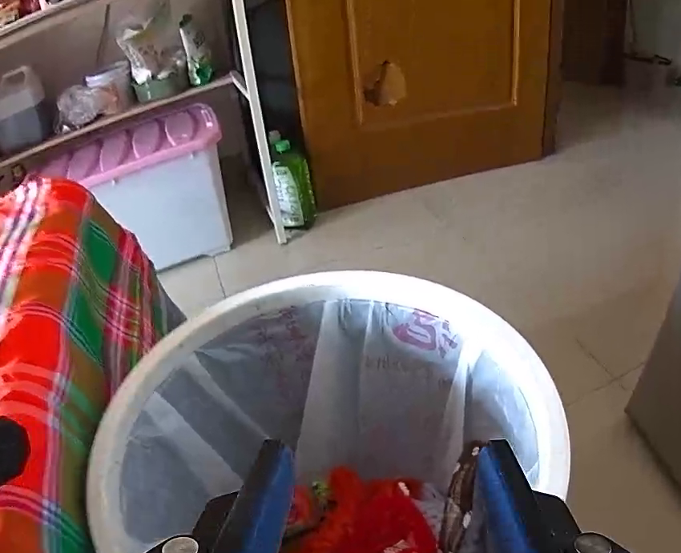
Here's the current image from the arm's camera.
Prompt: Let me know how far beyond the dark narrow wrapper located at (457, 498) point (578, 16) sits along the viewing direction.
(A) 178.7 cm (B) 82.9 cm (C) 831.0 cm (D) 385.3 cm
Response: A

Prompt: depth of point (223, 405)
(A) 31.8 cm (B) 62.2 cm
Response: A

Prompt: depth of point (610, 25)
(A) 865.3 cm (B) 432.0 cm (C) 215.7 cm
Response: C

